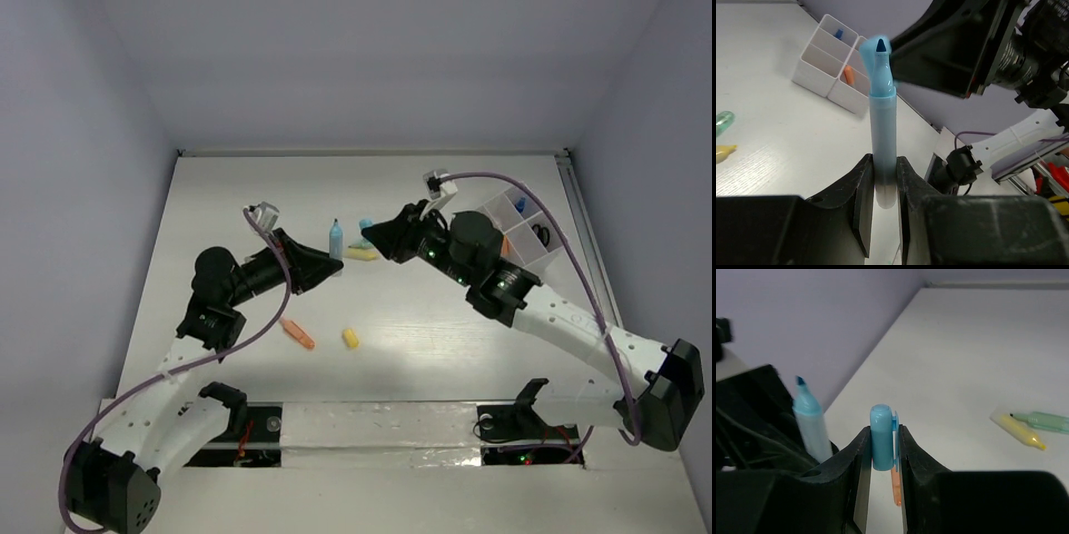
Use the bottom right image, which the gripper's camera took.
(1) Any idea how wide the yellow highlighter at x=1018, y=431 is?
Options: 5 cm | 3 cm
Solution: 3 cm
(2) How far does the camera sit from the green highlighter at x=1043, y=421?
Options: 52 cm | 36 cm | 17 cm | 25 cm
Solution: 36 cm
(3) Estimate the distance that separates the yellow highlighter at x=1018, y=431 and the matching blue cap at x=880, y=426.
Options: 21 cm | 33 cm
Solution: 33 cm
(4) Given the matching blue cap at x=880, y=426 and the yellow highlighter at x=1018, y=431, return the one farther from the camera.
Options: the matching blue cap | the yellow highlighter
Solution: the yellow highlighter
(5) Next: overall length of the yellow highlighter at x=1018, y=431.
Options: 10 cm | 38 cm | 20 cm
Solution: 10 cm
